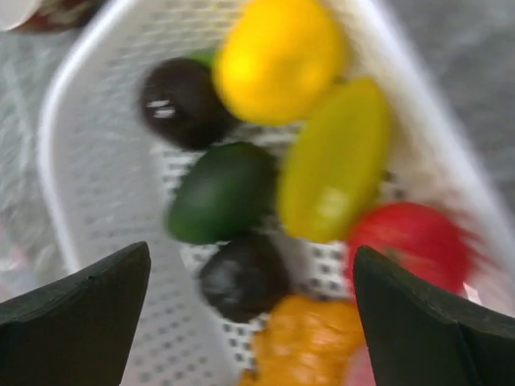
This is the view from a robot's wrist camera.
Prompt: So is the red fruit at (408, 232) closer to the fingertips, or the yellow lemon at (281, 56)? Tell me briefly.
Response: The red fruit sits closer.

